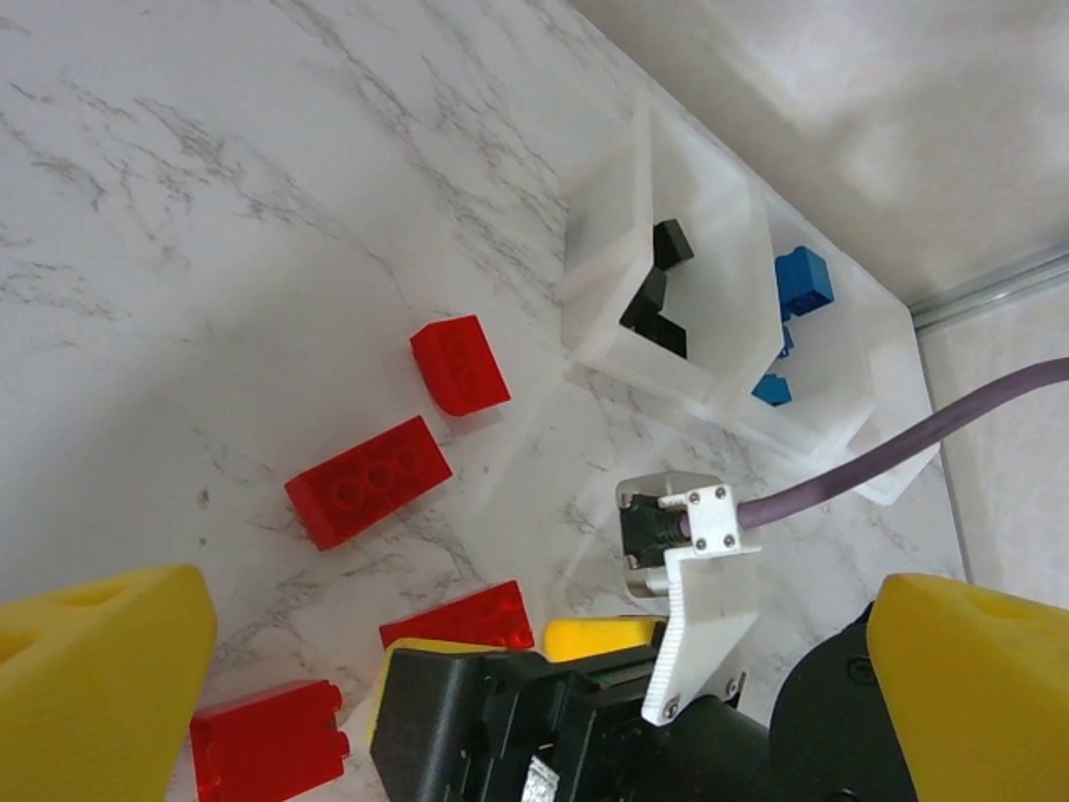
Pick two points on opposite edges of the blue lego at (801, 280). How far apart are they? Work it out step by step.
Real size ≈ 4.8 cm
Edges: (794, 251), (809, 311)
Apparent size = sqrt((809 - 794)^2 + (311 - 251)^2) = 62 px
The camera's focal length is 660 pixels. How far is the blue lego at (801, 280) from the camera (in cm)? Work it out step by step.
Depth = focal length * real size / apparent size = 660 * 4.8 / 62 = 51.1 cm
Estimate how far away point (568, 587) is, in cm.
34.7
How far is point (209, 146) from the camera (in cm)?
29.9
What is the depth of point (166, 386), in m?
0.254
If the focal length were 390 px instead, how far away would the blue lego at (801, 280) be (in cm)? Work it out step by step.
Depth = focal length * real size / apparent size = 390 * 4.8 / 62 = 30.2 cm
